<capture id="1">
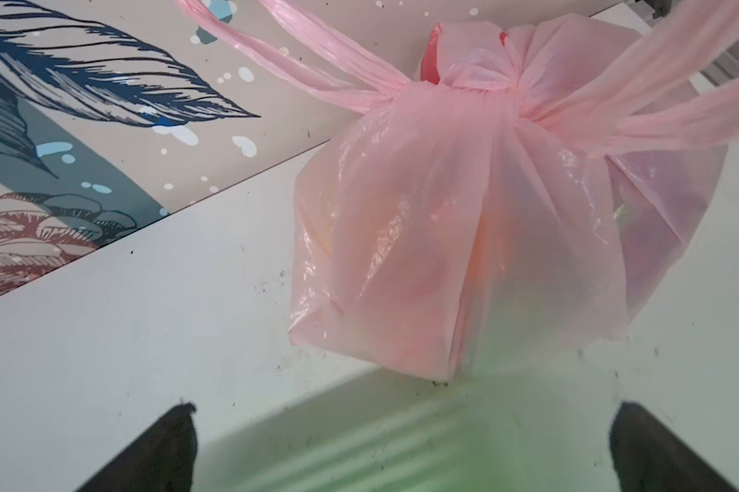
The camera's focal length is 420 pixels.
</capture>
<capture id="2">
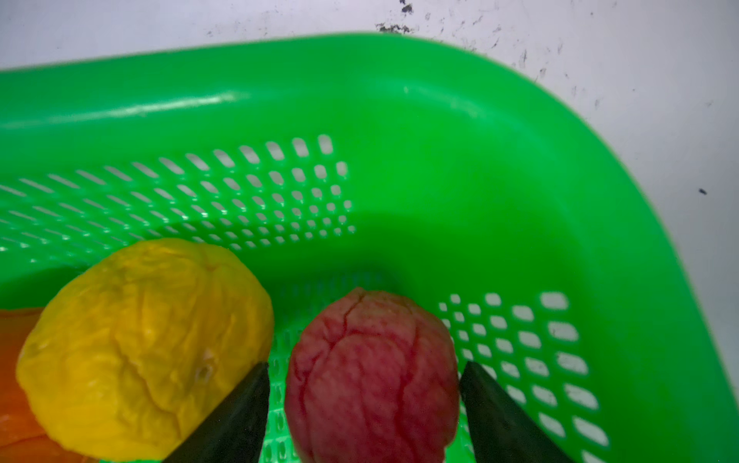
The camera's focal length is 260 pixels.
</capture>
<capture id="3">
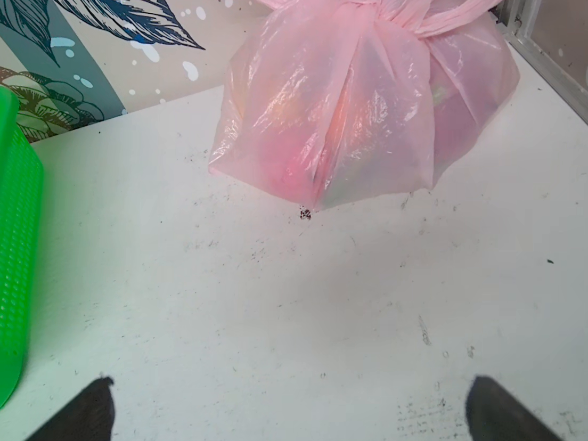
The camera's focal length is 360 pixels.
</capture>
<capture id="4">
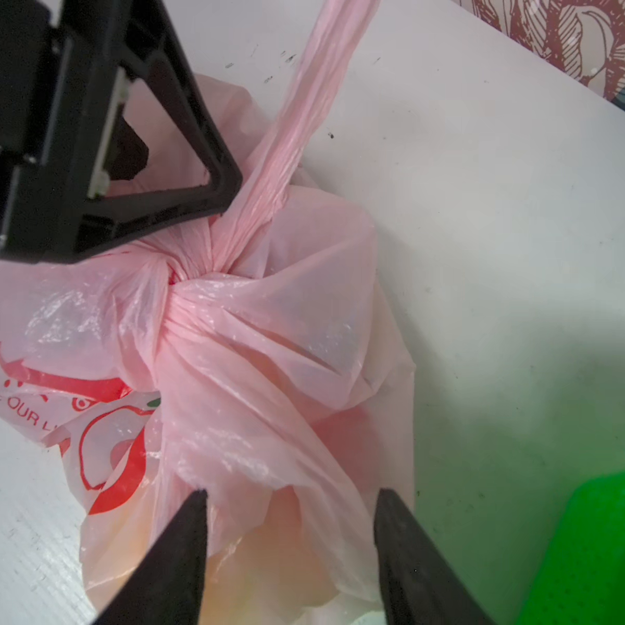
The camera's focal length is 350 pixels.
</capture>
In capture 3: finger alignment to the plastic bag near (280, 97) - 0.7 cm left, 1.9 cm up
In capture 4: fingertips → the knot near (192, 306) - 7.2 cm
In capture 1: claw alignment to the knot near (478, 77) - 4.1 cm right, 3.4 cm up
